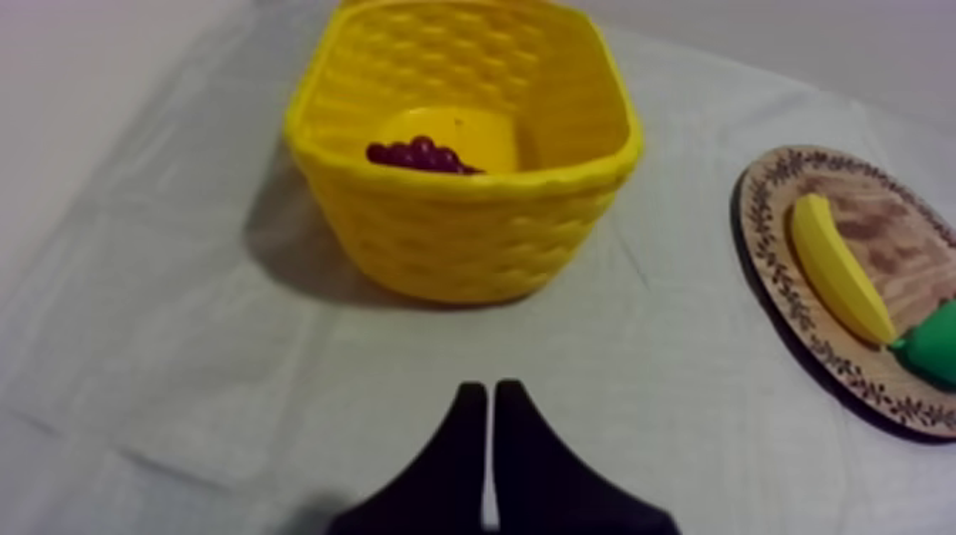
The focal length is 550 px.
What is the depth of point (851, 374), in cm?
30.5
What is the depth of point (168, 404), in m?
0.271
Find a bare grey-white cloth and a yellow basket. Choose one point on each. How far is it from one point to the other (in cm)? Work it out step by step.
Bare grey-white cloth: at (171, 356), depth ≈ 29.1 cm
Yellow basket: at (463, 248), depth ≈ 27.6 cm
Gap in the image plane ≈ 18.7 cm
Depth gap = 29.1 − 27.6 = 1.5 cm
Total distance = √(gap in the image plane² + depth gap²) = √(18.7² + 1.5²) = 18.8 cm
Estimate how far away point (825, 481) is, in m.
0.262
